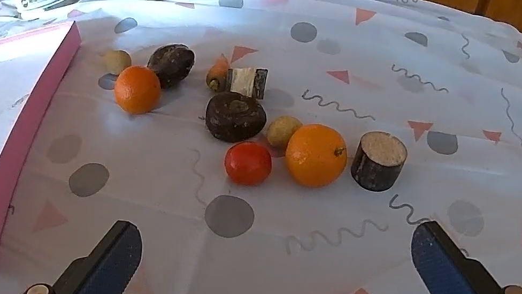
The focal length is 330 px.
Can I get the width of the red fruit? (in centimetres)

~3 cm

I'd like to know the width of the orange at (316, 156). (in centimetres)

~4 cm

